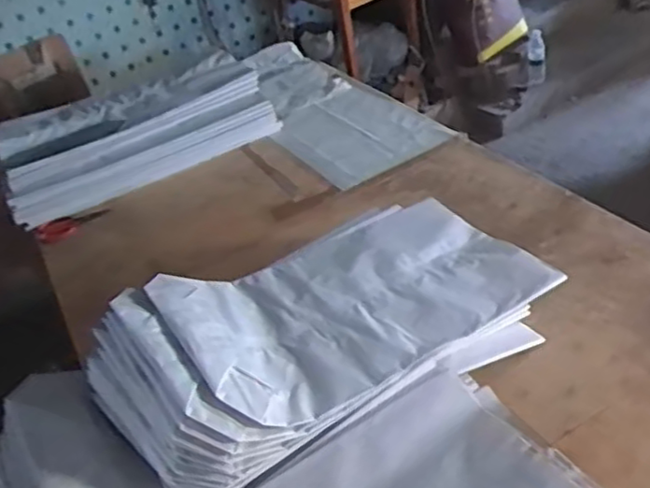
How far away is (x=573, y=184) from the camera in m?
2.77

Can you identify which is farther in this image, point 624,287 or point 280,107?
point 280,107

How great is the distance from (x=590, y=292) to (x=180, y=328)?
71.7cm

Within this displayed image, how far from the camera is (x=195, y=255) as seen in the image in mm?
1511

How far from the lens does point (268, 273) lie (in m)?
1.25

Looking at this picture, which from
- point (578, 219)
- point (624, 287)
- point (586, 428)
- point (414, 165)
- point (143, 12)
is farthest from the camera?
point (143, 12)

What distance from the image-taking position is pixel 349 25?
2.74 meters

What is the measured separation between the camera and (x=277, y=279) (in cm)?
123.2

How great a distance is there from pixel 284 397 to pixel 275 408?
30mm

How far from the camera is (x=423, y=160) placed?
1666mm

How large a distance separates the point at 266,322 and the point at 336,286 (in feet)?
0.47

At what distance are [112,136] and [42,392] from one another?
3.744 ft

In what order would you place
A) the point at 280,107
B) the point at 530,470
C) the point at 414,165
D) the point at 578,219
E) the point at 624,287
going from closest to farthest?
1. the point at 530,470
2. the point at 624,287
3. the point at 578,219
4. the point at 414,165
5. the point at 280,107

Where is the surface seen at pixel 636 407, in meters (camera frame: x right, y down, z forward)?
(0.462, 0.242, 1.009)

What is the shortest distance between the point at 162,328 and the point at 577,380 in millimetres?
644

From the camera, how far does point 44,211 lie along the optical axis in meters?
1.86

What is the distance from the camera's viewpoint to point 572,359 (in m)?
1.09

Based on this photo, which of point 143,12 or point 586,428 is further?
point 143,12

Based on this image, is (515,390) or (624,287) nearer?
(515,390)

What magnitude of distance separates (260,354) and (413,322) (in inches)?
9.79

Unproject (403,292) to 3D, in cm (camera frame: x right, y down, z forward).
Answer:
(13.5, 8.3, 116.8)

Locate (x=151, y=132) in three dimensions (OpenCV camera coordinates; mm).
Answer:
(-495, -319, 1944)

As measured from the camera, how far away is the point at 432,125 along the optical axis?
73.66 inches
